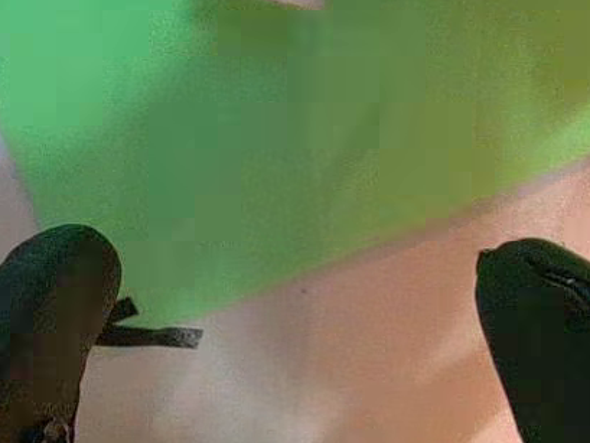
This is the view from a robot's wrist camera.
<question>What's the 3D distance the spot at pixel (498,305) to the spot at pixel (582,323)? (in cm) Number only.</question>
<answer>2.0</answer>
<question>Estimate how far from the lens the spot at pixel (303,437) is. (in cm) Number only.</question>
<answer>55.3</answer>
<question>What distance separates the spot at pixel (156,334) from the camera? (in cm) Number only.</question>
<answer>40.4</answer>
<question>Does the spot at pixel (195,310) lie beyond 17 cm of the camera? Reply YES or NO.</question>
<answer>YES</answer>
